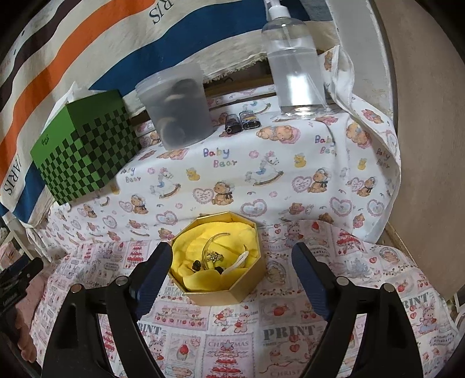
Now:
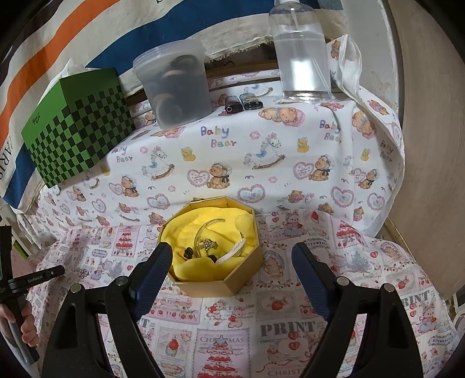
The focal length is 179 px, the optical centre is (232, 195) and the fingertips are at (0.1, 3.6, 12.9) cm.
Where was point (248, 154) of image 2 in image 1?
[248, 172]
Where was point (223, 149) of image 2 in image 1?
[225, 169]
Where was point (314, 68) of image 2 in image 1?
[308, 81]
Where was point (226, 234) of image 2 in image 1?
[231, 247]
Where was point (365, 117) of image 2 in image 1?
[360, 127]
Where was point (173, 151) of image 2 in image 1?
[178, 171]
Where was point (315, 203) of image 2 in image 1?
[315, 214]
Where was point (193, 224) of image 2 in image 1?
[200, 238]
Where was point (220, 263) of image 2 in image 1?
[225, 274]
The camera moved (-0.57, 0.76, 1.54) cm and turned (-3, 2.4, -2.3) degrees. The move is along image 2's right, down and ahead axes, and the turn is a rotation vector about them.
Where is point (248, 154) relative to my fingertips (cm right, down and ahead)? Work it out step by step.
Same point in image 1: (248, 172)
Lens distortion: small
With the camera's turn undone = (248, 172) rotated by (3, -2.4, 2.3) degrees = (242, 163)
Shift in y = 163 - 154 = 9 px, too small to triangulate
Estimated depth ≈ 19.6 cm
Right of the camera ≈ 1.7 cm
Down from the camera ≈ -4.7 cm
From the fingertips = (right, down, depth) - fingertips = (1.7, -4.7, 19.6) - (0.1, 3.6, 12.9) = (1.6, -8.3, 6.7) cm
Would closing now pinch that exact spot? no
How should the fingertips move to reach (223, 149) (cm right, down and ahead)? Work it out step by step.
Same point in image 1: (225, 169)
Lens distortion: small
With the camera's turn undone = (225, 169) rotated by (3, -2.4, 2.3) degrees = (219, 159)
Shift in y = 159 - 149 = 10 px
Pixels from centre = 159 - 195 = -36 px
Depth = (focal length · move down - pixels from centre · move ahead) / shift = (179 · 0.76 - (-36) · 1.54) / 10 = (136.04 - (-55.44)) / 10 = 191.48 / 10 = 19.1 cm
Right of the camera ≈ -1.0 cm
Down from the camera ≈ -5.1 cm
From the fingertips = (right, down, depth) - fingertips = (-1.0, -5.1, 19.1) - (0.1, 3.6, 12.9) = (-1.1, -8.7, 6.2) cm
Would closing now pinch that exact spot? no
